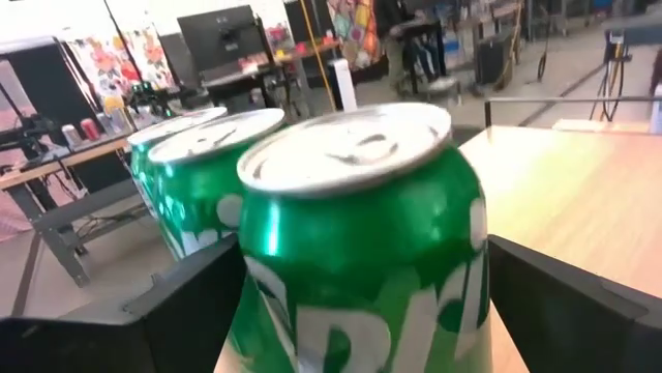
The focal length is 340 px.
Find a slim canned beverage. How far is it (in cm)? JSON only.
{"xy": [364, 228], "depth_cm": 7.2}
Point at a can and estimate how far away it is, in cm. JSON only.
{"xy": [155, 134], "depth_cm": 16.7}
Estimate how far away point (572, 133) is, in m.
0.34
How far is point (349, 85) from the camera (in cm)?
259.0
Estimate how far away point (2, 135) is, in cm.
214.3
